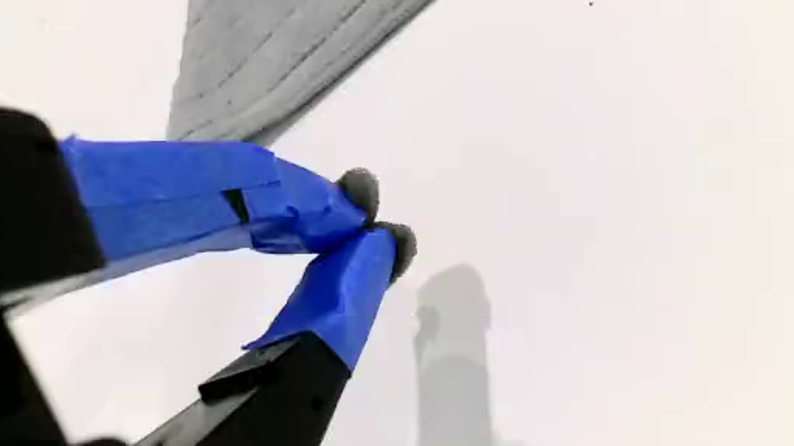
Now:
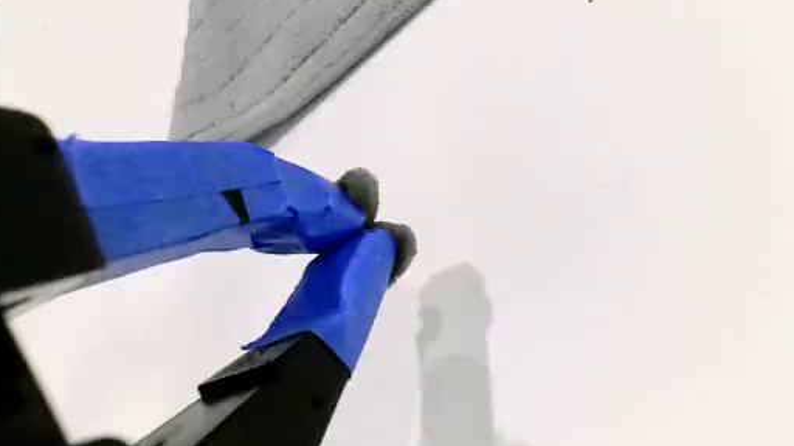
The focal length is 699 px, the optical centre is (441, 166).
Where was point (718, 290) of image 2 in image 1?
[716, 294]
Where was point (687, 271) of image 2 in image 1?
[685, 275]
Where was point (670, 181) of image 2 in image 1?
[669, 185]
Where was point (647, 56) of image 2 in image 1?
[647, 60]
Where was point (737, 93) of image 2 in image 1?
[736, 98]
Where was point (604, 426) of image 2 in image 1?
[601, 428]
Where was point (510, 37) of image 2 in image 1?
[511, 39]
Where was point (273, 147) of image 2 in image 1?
[273, 147]
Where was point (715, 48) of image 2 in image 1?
[715, 53]
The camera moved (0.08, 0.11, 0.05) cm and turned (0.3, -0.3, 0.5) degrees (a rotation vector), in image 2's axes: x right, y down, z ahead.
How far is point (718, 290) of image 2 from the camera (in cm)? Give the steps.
In image 1: (716, 294)
Lens distortion: small
Without the rotation = (716, 294) rotated by (-0.3, 0.3, -0.5) degrees = (722, 296)
Parallax in y = 296 - 290 = 6 px, too small to triangulate
Depth: about 12.3 cm
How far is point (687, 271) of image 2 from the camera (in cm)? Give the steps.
In image 1: (685, 275)
Lens distortion: small
Without the rotation = (685, 275) rotated by (-0.3, 0.3, -0.5) degrees = (690, 277)
Parallax in y = 277 - 271 = 6 px, too small to triangulate
Depth: about 12.7 cm
